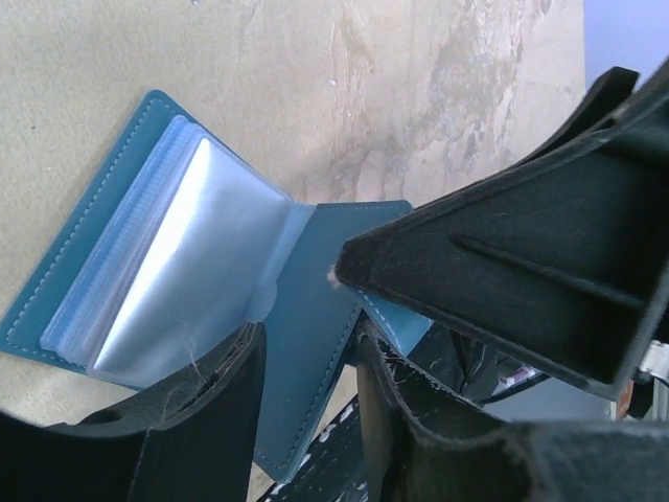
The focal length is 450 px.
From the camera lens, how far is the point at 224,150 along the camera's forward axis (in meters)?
0.18

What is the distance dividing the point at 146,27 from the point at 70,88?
3.7 cm

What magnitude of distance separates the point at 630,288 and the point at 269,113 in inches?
6.29

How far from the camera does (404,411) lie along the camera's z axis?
7.5cm

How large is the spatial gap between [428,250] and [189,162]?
3.82 inches

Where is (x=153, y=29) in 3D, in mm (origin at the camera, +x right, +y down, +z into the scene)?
(-68, -82, 167)

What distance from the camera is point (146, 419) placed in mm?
69

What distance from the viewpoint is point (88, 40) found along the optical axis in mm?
152

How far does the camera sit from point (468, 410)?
0.08 meters

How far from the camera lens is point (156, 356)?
0.17 m

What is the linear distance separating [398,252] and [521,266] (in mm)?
33

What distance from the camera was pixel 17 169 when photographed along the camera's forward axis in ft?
0.46

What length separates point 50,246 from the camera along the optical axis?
0.15m

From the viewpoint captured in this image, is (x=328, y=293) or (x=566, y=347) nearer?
(x=566, y=347)

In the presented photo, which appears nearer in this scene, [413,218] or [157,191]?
[413,218]

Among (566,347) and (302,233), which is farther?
(302,233)

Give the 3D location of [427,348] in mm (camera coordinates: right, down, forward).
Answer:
(68, 72, 329)

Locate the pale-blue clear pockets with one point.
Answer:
(187, 272)
